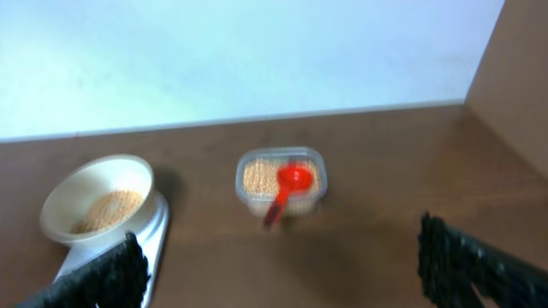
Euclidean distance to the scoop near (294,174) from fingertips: 40.8 cm
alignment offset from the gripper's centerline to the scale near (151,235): 20.6 cm left, then 25.2 cm down
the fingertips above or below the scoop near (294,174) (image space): below
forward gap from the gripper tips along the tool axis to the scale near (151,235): 29.5 cm
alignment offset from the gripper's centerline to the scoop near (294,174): 3.8 cm right, then 17.4 cm down
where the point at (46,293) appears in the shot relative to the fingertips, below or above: below
